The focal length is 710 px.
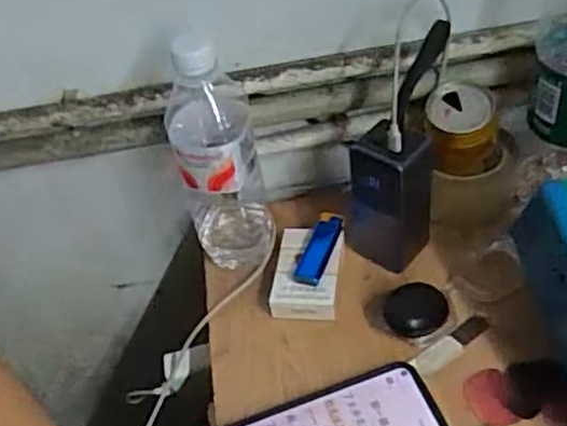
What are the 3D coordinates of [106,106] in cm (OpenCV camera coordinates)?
(-15.2, -9.1, 62.4)

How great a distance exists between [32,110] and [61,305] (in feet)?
0.934

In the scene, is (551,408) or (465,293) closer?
(551,408)

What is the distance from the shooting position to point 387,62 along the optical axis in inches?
25.05

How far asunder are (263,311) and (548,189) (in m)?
0.262

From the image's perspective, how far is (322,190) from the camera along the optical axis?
74.1 centimetres

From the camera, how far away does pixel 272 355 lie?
59.3cm

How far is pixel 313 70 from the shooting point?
632mm

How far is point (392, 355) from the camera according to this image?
57.9 cm

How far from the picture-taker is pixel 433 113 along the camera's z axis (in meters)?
0.633

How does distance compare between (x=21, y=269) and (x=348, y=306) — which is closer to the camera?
(x=348, y=306)

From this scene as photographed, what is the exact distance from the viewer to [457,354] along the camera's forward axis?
0.577 meters

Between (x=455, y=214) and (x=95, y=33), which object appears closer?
(x=95, y=33)

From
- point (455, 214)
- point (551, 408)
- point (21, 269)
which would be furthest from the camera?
point (21, 269)

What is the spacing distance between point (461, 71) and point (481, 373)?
0.924 ft

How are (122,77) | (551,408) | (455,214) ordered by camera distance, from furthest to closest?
(455,214) > (122,77) > (551,408)

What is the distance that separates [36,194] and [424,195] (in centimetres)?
38.0

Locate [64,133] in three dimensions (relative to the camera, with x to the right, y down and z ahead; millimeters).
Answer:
(-191, -69, 633)

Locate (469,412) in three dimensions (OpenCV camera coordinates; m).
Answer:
(0.144, 0.154, 0.535)

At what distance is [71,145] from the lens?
641 millimetres

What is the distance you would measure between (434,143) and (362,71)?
94 millimetres

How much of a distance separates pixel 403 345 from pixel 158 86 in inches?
11.91

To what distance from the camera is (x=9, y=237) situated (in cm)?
74.5
